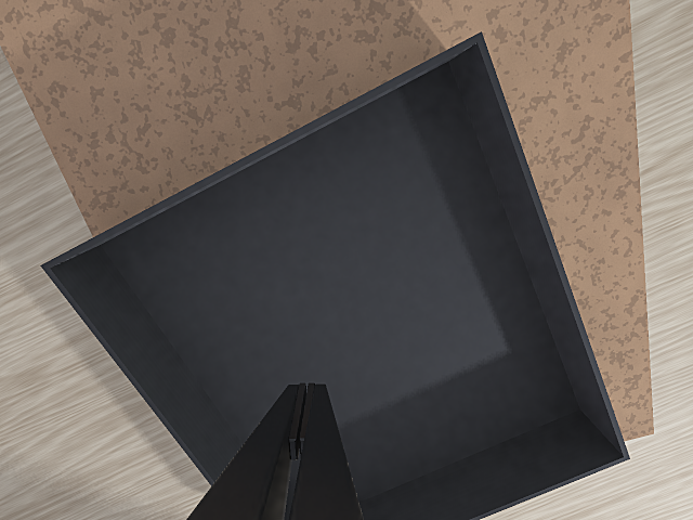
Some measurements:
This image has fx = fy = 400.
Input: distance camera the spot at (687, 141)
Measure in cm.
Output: 24.2
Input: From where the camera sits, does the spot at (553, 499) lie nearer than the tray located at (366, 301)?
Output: nope
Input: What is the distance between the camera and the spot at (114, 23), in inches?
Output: 8.3
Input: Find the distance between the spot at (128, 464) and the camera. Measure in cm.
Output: 29.5
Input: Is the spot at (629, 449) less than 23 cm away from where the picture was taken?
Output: nope
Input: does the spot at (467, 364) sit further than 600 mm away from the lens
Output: nope
